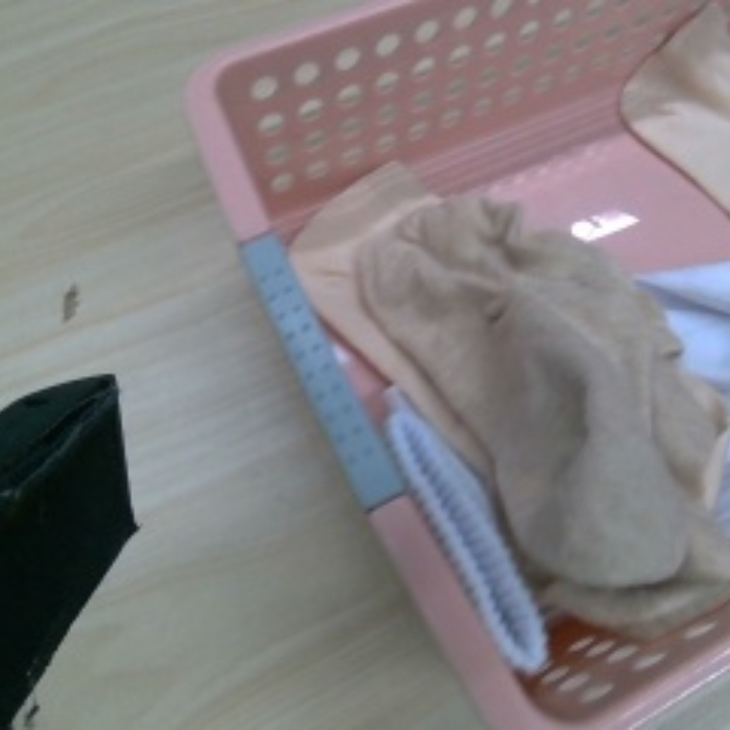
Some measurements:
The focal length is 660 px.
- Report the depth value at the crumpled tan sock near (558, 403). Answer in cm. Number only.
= 20.4
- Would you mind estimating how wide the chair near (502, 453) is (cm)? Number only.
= Not in the image.
